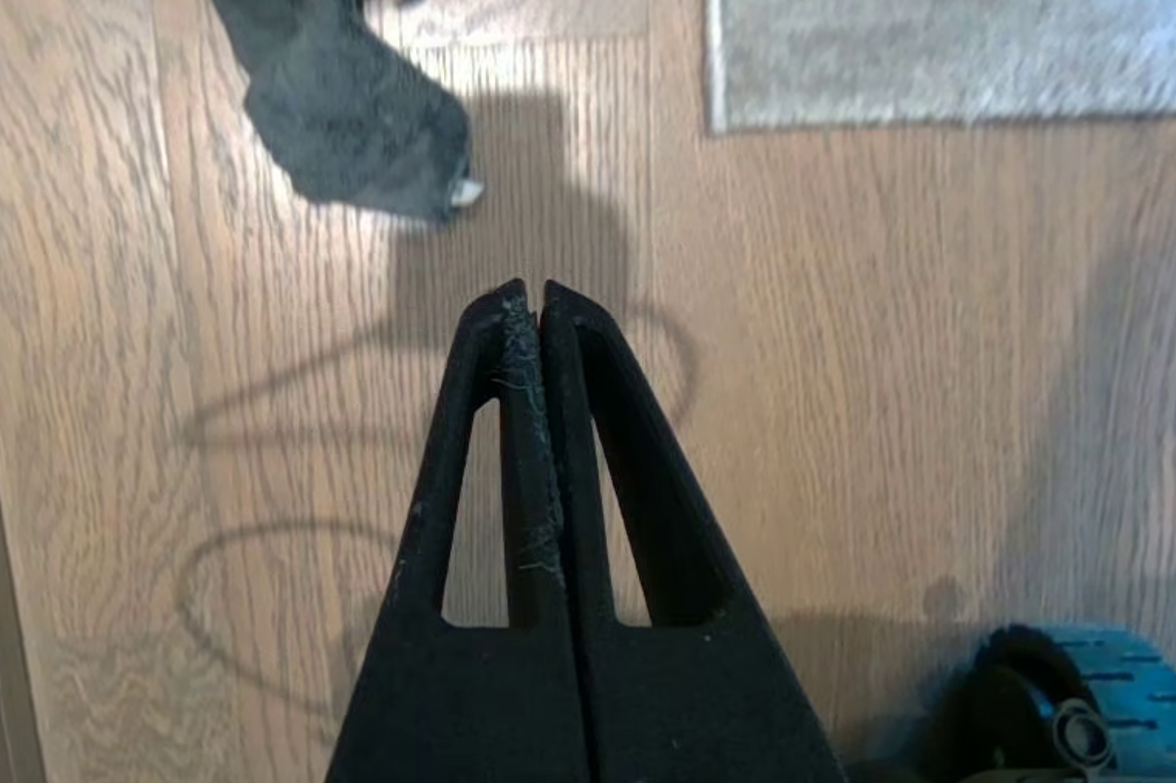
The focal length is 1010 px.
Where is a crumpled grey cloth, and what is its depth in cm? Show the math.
Position in the image: (338, 102)
Edges: (253, 123), (374, 35)
Span in the image = √((374 - 253)² + (123 - 35)²) = 150 px
Physical span ≈ 6.9 cm
Depth = focal length · physical span / span in the image = 1010 · 6.9 / 150 = 46.5 cm
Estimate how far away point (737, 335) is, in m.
0.552
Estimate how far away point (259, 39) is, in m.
0.489
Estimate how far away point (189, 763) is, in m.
0.608
